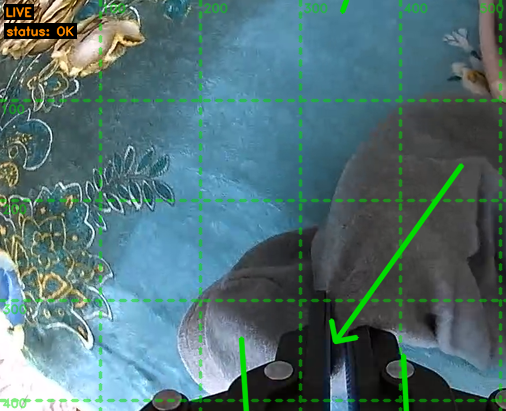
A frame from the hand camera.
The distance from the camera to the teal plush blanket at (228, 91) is 29.7 cm.
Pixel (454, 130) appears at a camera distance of 14.2 cm.
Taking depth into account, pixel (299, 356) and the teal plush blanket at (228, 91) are 25.6 cm apart.
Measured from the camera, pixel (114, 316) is 28.8 cm away.
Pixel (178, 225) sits 28.7 cm from the camera.
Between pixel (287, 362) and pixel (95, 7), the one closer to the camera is pixel (287, 362).
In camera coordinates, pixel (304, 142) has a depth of 27.9 cm.
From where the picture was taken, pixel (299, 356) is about 8.1 cm away.
